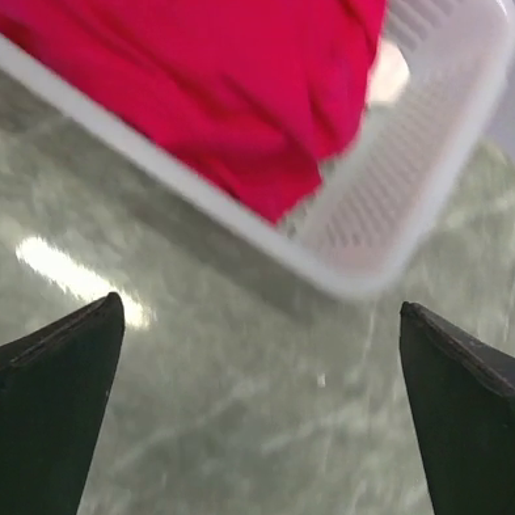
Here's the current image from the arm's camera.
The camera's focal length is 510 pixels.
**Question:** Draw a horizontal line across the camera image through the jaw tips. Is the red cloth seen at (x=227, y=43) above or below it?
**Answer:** Above.

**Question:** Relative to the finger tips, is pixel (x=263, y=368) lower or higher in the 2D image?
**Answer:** Lower.

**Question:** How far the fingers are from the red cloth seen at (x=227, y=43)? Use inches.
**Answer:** 7.2 inches.

